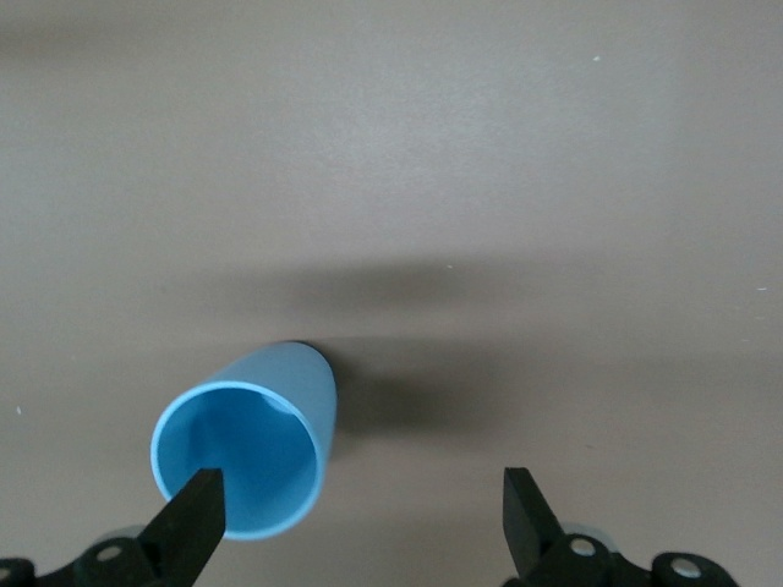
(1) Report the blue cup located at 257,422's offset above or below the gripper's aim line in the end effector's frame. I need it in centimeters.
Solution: Down by 2.9 centimeters
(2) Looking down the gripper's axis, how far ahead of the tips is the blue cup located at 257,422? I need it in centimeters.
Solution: 13.5 centimeters
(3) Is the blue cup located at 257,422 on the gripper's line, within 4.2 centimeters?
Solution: No
